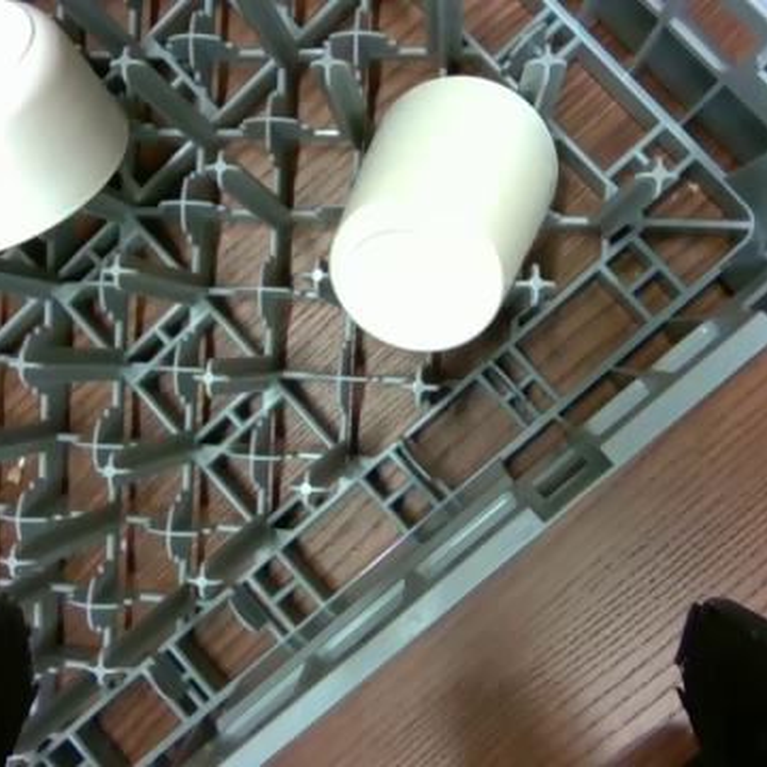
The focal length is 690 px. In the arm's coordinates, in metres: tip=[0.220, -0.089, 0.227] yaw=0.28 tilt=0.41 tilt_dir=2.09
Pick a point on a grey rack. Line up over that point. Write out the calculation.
Grey rack: pixel (761, 131)
Spot straight below the gripper: (408, 440)
Error right in the image ≈ 0.134 m
Error up in the image ≈ 0.124 m
Image right, in the arm's axes = (cos(yaw), sin(yaw)) = (cos(0.28), sin(0.28)) = (0.961, 0.276)
Image up, in the arm's axes = (-sin(yaw), cos(yaw)) = (-0.276, 0.961)
Move = error right × image right + error up × image up = 0.134 × (0.961, 0.276) + 0.124 × (-0.276, 0.961) = (0.095, 0.156) m
Target = tip + move = (0.220, -0.089) + (0.095, 0.156) = (0.315, 0.067) m
Length of the move = √(0.095² + 0.156²) = 0.183 m
Lined up before moving (within 0.02 m)? 0.183 ≥ 0.02, so no
